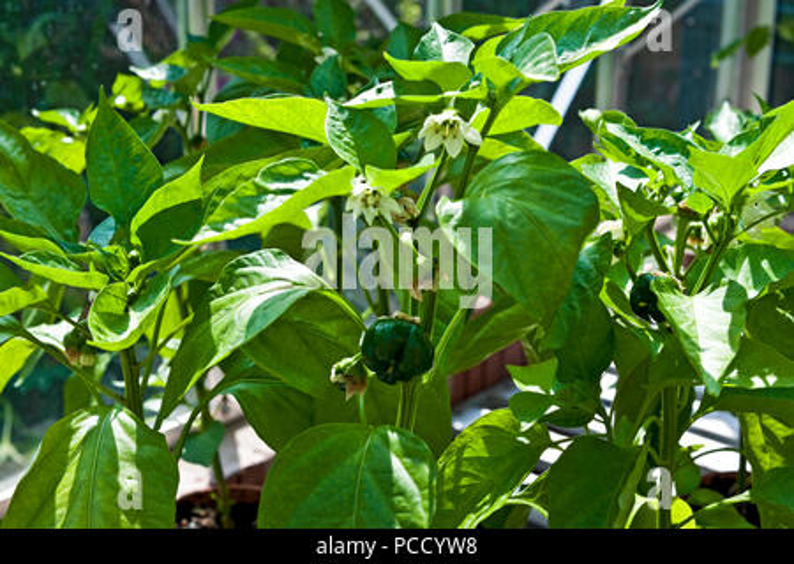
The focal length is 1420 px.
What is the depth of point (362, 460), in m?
0.795
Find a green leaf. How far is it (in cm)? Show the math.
Pixel: (526, 226)
Opposite edges: (507, 155), (551, 319)
Span in pixels = √((551 - 507)² + (319 - 155)²) = 170 px
Actual span ≈ 8.9 cm
Depth = focal length · actual span / span in pixels = 1420 · 8.9 / 170 = 74.3 cm
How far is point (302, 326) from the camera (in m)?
0.884
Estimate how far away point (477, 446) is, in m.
0.882
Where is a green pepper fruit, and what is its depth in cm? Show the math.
Pixel: (396, 349)
Opposite edges: (362, 337), (431, 362)
Span in pixels = √((431 - 362)² + (362 - 337)²) = 73 px
Actual span ≈ 4.0 cm
Depth = focal length · actual span / span in pixels = 1420 · 4.0 / 73 = 77.8 cm
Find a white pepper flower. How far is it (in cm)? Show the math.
Pixel: (449, 133)
Opposite edges: (422, 129), (480, 136)
Span in pixels = √((480 - 422)² + (136 - 129)²) = 58 px
Actual span ≈ 3.4 cm
Depth = focal length · actual span / span in pixels = 1420 · 3.4 / 58 = 83.2 cm
